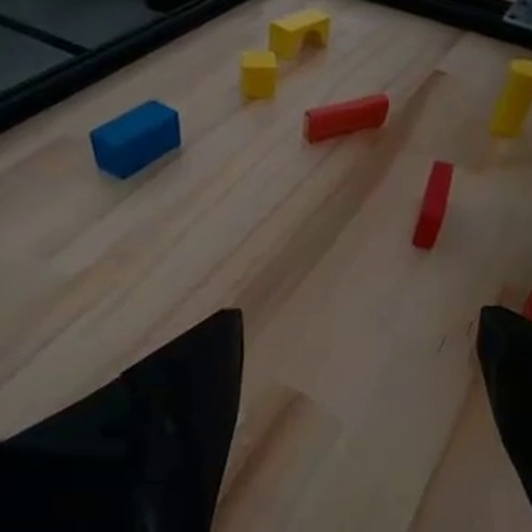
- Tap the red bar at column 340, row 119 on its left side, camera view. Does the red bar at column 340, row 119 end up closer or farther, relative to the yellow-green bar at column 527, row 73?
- closer
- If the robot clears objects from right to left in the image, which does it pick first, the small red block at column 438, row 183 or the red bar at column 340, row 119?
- the small red block
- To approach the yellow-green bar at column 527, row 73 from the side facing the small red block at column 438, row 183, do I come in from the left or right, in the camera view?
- left
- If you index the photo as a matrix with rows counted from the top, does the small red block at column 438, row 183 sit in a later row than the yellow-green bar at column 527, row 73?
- yes
